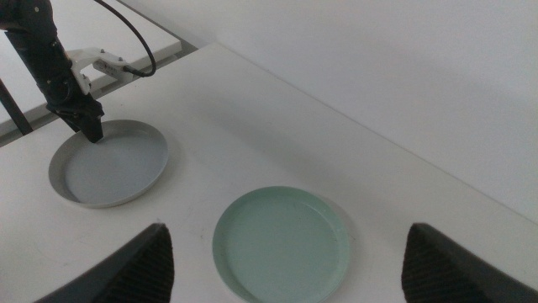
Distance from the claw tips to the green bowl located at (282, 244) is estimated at 0.425 m.
